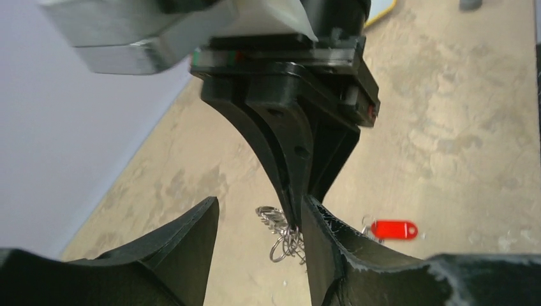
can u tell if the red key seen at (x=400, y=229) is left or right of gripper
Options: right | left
right
